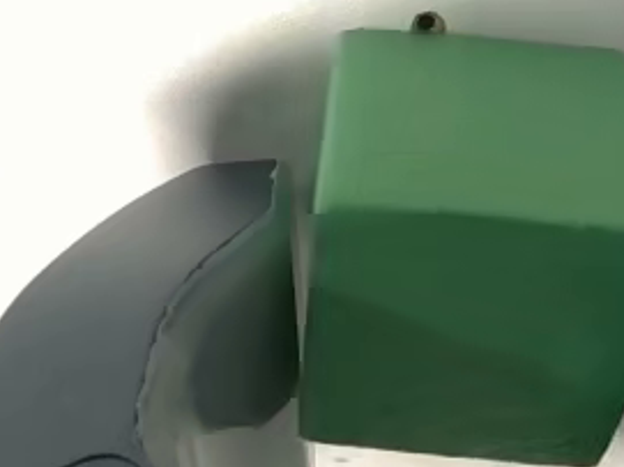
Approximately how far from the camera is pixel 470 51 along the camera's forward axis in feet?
0.39

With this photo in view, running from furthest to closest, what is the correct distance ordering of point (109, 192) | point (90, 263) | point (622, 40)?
point (109, 192), point (622, 40), point (90, 263)

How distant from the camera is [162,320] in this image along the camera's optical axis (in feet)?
0.29

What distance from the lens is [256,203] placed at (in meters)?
0.10

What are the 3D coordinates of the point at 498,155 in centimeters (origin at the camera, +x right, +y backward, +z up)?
(2.0, -10.0, 0.9)

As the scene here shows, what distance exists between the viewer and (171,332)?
0.287ft

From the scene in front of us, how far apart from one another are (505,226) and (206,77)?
55mm

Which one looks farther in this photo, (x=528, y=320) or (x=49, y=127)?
(x=49, y=127)

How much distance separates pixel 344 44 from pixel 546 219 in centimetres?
4.0

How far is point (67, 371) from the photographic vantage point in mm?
82

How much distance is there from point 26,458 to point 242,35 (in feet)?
0.23

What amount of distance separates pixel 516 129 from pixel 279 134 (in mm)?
42

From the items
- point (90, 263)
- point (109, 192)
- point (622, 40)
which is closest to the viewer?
point (90, 263)

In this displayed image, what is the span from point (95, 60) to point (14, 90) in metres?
0.01

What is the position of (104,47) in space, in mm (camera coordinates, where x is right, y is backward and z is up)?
(-29, -127, 26)

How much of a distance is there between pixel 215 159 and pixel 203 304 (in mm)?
48

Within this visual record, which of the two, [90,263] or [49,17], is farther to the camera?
[49,17]

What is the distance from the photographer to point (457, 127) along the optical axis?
0.340 feet

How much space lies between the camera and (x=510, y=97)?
10.9 cm

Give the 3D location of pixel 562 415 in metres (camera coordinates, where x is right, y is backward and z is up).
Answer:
(0.030, -0.107, -0.022)

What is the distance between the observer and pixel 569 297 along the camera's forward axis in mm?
97

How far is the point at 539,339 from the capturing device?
101mm
